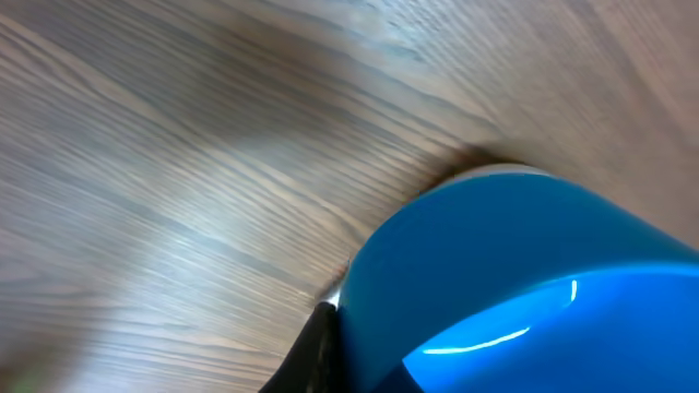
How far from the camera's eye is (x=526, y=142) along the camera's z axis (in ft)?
0.879

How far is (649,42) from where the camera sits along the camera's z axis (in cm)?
24.5

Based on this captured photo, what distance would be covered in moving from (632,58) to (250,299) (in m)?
0.343

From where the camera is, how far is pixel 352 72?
223 mm

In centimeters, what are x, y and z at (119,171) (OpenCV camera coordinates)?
(-15.0, -1.6, 22.8)

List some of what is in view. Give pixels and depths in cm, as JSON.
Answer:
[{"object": "wooden table", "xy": [164, 164], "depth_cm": 23.1}]

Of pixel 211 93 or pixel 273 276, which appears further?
pixel 273 276

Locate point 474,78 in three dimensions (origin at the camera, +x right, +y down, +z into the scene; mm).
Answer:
(83, -80, 237)

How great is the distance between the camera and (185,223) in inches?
9.99

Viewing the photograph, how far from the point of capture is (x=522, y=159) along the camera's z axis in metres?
0.275

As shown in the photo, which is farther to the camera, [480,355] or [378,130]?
[378,130]

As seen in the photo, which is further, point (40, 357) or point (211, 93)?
point (40, 357)

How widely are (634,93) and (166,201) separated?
0.348 m

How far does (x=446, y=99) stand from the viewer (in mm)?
241

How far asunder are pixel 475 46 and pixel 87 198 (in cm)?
27.3

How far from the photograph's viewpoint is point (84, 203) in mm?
235

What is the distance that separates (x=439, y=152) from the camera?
26.0cm

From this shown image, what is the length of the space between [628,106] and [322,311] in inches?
11.77
